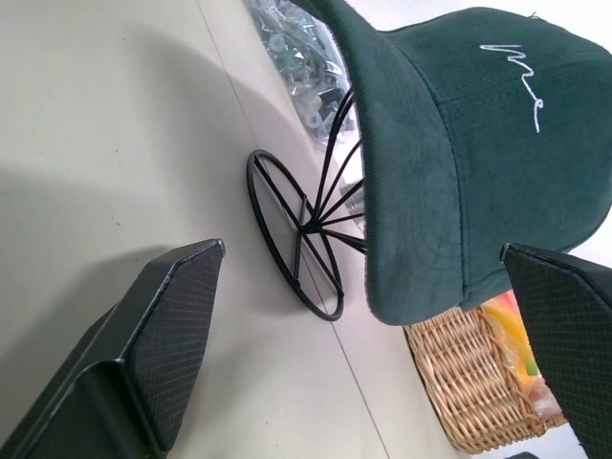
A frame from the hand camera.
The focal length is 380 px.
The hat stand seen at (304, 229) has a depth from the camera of 0.27 m.
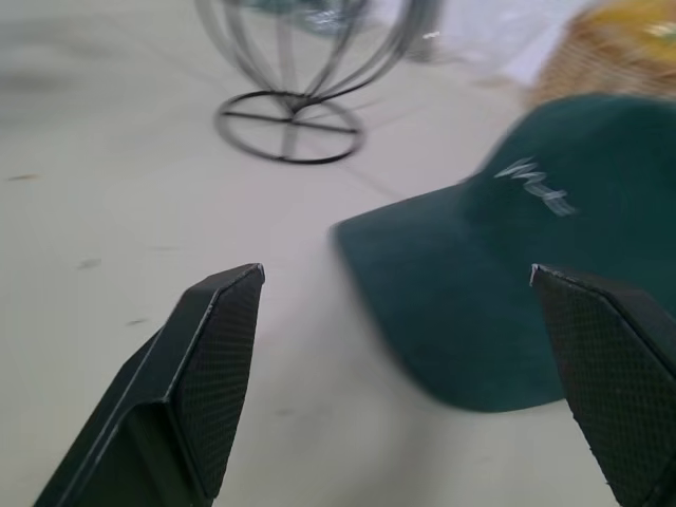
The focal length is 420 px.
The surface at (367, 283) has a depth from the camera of 0.25 m.
